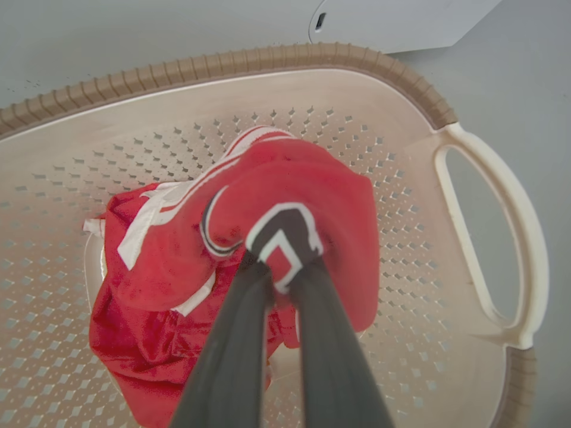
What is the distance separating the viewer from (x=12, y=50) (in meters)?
0.176

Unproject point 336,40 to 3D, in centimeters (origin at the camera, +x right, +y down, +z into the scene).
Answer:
(4.0, -13.8, 22.7)

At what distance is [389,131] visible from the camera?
0.594 ft

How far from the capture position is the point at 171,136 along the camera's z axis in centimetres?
17.6

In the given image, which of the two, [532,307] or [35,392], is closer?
[532,307]

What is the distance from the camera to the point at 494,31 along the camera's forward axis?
1.094ft

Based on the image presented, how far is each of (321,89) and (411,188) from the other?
0.091m

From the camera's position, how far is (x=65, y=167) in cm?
17.2

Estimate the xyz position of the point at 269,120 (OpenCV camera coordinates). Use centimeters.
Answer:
(-1.1, -5.8, 18.1)

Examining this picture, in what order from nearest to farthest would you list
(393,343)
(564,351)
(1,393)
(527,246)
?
(527,246)
(1,393)
(393,343)
(564,351)

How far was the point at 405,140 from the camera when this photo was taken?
17.9 centimetres

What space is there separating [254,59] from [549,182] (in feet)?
1.200

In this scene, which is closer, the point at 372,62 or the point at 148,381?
the point at 372,62

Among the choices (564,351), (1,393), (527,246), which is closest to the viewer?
(527,246)

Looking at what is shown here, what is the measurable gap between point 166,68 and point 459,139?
0.150 meters

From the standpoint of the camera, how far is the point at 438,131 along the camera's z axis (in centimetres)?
15.7

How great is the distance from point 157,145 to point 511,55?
40.9 cm

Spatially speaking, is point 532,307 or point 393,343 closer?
point 532,307

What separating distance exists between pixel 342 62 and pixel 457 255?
13.1 centimetres

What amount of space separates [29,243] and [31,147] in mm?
80

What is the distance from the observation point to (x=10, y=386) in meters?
0.169

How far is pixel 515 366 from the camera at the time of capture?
0.147 metres

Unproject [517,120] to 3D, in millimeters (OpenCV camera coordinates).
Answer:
(266, -108, 323)
